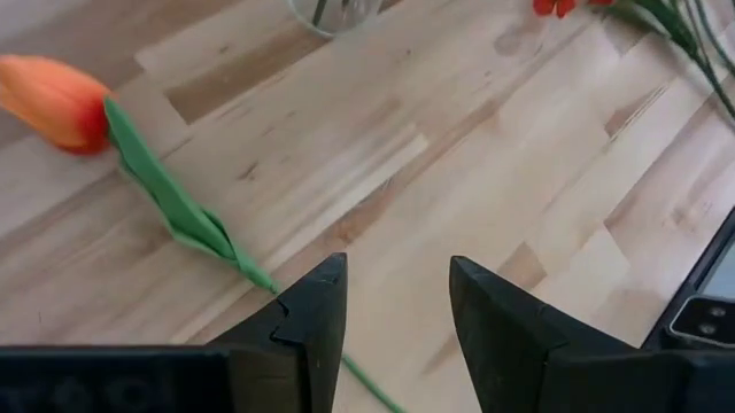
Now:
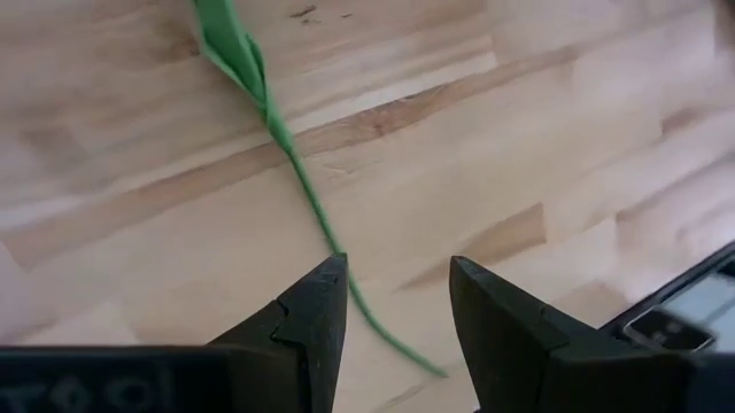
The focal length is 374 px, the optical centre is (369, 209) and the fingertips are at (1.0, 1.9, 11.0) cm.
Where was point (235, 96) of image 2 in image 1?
[208, 261]
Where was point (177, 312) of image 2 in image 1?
out of view
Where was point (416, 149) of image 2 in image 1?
[386, 241]
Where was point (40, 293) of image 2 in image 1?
out of view
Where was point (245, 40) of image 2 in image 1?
[202, 215]
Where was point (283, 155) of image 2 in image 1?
[267, 293]
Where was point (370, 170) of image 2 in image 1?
[351, 276]
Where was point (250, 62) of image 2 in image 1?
[212, 230]
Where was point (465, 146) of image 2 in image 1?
[431, 219]
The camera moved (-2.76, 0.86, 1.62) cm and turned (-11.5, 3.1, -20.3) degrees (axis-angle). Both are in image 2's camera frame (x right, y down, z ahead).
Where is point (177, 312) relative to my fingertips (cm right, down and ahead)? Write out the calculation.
In image 1: out of view, so can't triangulate
Estimated depth ≈ 17.8 cm
Right of the camera ≈ -9.3 cm
Down from the camera ≈ 5.0 cm
Offset = (right, down, depth) - fingertips = (-9.3, 5.0, 17.8) - (1.0, 1.9, 11.0) = (-10.3, 3.1, 6.8) cm
Would closing now pinch that exact spot? no
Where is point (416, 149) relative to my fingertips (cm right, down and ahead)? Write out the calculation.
In image 1: (386, 241)
Lens distortion: small
Corrected for the turn = (386, 241) rotated by (11.5, -3.1, 20.3) degrees = (367, 168)
Parallax in x = 367 - 416 = -49 px
Pixels from centre = 367 - 369 = -2 px
Depth = (focal length · move right - pixels from centre · move ahead) / parallax = (374 · (-2.76) - (-2) · 1.62) / (-49) = (-1032.24 - (-3.24)) / (-49) = -1029 / (-49) = 21.0 cm
Right of the camera = (x - centre x) · depth / focal length = (416 - 369) · 21.0 / 374 = 2.6 cm
Down from the camera = (y - centre y) · depth / focal length = (149 - 209) · 21.0 / 374 = -3.4 cm
Offset = (right, down, depth) - fingertips = (2.6, -3.4, 21.0) - (1.0, 1.9, 11.0) = (1.6, -5.3, 10.0) cm
Would closing now pinch that exact spot? no
